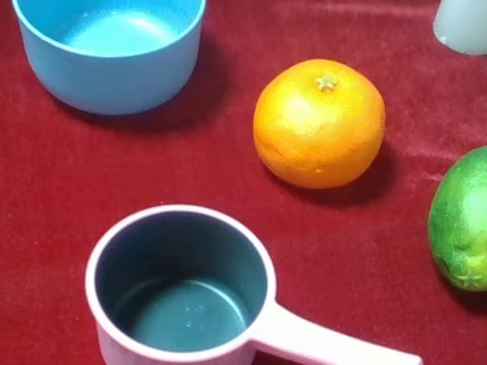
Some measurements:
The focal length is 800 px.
Let me know whether the fruit exceeds 160 millimetres in width. no
Hey, which is nearer the camera, the bowl or the fruit? Pretty sure it's the fruit.
